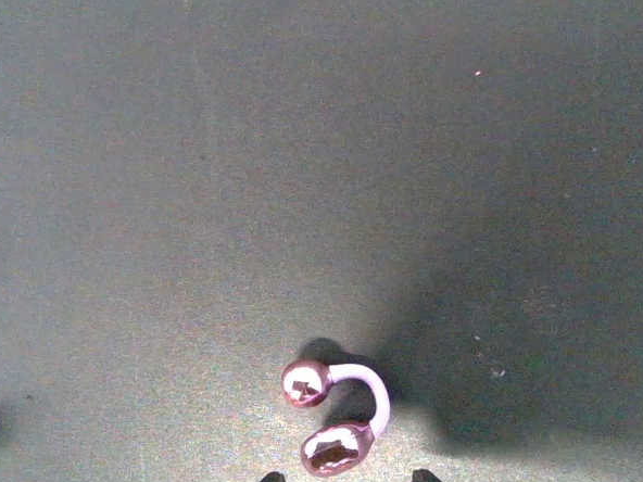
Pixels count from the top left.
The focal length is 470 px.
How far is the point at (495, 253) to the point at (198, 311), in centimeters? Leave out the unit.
8.5
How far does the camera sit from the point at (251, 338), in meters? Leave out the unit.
0.134
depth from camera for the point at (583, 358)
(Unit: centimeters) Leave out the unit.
10.7
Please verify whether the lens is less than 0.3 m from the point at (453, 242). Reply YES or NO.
YES
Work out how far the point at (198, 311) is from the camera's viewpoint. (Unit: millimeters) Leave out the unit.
139
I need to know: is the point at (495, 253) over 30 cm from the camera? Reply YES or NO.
NO
